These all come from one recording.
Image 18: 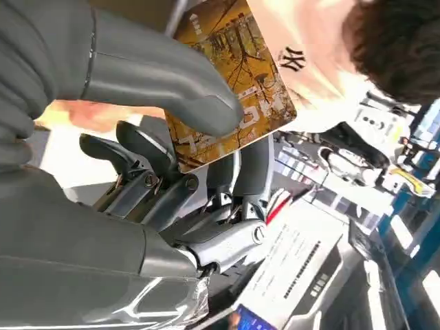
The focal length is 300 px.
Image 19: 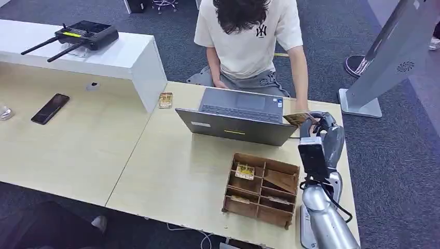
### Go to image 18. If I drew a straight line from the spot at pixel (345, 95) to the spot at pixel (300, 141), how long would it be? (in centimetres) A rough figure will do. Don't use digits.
One hundred eight centimetres

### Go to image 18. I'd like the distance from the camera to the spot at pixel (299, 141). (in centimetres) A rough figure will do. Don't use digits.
One hundred seventy-eight centimetres

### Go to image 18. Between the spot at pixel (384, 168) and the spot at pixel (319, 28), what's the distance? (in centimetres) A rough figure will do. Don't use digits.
One hundred thirty-one centimetres

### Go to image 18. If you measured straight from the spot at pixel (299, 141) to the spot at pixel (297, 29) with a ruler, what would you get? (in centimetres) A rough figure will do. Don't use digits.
One hundred twelve centimetres

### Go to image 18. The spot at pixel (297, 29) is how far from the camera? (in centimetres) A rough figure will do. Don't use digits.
Seventy-two centimetres

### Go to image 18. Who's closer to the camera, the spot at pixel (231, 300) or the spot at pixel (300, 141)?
The spot at pixel (231, 300)

